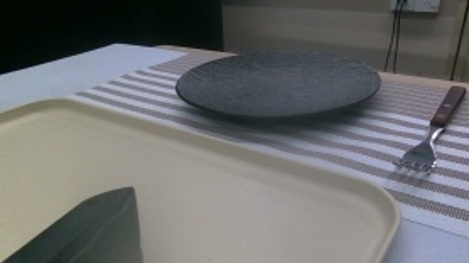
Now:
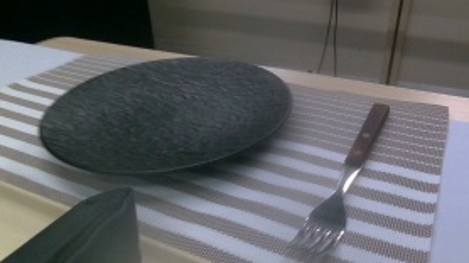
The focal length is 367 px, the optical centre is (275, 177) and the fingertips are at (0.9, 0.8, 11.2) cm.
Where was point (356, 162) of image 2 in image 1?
[440, 123]
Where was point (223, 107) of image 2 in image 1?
[317, 85]
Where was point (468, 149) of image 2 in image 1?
out of view
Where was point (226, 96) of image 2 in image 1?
[319, 78]
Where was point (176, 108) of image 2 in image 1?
[277, 85]
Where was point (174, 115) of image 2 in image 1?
[276, 89]
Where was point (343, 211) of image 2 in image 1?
[432, 154]
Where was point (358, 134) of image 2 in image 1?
[439, 106]
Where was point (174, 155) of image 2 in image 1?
[284, 111]
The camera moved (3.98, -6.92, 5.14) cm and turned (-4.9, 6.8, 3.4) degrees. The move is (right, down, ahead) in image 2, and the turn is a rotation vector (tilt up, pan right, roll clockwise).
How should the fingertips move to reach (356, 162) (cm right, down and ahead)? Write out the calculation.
Match in image 1: (440, 123)
Lens distortion: small
Without the rotation = (440, 123) rotated by (4.9, -6.8, -3.4) degrees = (388, 85)
Shift in y = 85 - 162 = -77 px
Pixels from centre = 85 - 177 = -92 px
Depth = (focal length · move down - pixels from centre · move ahead) / shift = (367 · (-6.92) - (-92) · 5.14) / (-77) = (-2539.64 - (-472.88)) / (-77) = -2066.76 / (-77) = 26.8 cm
Right of the camera = (x - centre x) · depth / focal length = (356 - 275) · 26.8 / 367 = 5.9 cm
Down from the camera = (y - centre y) · depth / focal length = (162 - 177) · 26.8 / 367 = -1.1 cm
From the fingertips = (right, down, depth) - fingertips = (5.9, -1.1, 26.8) - (0.9, 0.8, 11.2) = (5.0, -1.9, 15.6) cm
Between the fingers? no
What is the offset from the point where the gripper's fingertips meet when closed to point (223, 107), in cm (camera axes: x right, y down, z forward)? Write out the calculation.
Match in image 1: (317, 85)
Lens distortion: small
Without the rotation = (317, 85) rotated by (4.9, -6.8, -3.4) degrees = (267, 50)
Shift in y = 50 - 107 = -57 px
Pixels from centre = 50 - 177 = -127 px
Depth = (focal length · move down - pixels from centre · move ahead) / shift = (367 · (-6.92) - (-127) · 5.14) / (-57) = (-2539.64 - (-652.78)) / (-57) = -1886.86 / (-57) = 33.1 cm
Right of the camera = (x - centre x) · depth / focal length = (223 - 275) · 33.1 / 367 = -4.7 cm
Down from the camera = (y - centre y) · depth / focal length = (107 - 177) · 33.1 / 367 = -6.3 cm
From the fingertips = (right, down, depth) - fingertips = (-4.7, -6.3, 33.1) - (0.9, 0.8, 11.2) = (-5.6, -7.1, 21.9) cm
Between the fingers? no
